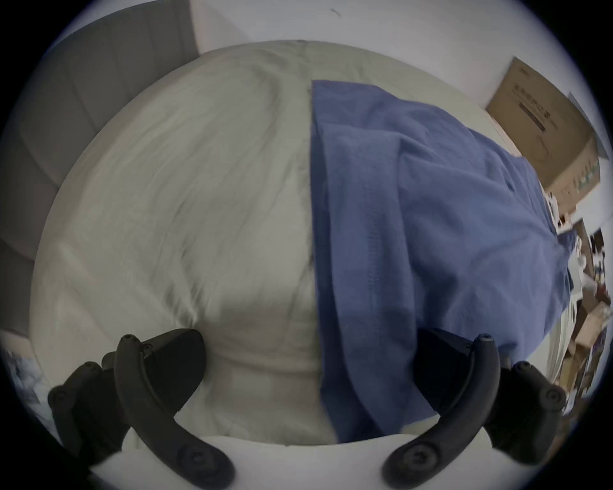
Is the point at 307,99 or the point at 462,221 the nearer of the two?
the point at 462,221

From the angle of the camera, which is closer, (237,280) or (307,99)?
(237,280)

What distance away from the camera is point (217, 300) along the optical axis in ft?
0.23

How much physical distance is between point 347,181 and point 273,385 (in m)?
0.10

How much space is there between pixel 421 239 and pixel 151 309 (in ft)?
0.46

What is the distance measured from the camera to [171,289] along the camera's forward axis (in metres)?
0.07

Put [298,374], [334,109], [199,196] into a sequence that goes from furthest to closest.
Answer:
[334,109] > [199,196] > [298,374]

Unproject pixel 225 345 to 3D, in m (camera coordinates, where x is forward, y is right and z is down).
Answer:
(0.067, -0.035, 0.044)

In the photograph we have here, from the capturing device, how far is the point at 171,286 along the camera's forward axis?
7.1 cm

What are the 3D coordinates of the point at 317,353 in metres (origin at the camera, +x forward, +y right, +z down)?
(0.068, 0.004, 0.046)

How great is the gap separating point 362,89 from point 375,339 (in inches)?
10.01

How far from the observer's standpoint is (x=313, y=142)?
0.11 meters

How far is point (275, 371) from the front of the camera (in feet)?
0.21

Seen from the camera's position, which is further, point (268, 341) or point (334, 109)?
point (334, 109)

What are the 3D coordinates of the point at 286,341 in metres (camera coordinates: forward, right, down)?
(0.068, -0.009, 0.040)

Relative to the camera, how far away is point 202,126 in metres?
0.12

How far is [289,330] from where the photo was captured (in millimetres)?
70

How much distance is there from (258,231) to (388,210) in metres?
0.06

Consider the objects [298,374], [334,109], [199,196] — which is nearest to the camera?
[298,374]

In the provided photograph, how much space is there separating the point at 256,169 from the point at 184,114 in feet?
0.45

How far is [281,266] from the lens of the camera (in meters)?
0.08

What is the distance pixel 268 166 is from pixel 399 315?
104 mm

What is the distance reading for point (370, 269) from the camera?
0.232 ft
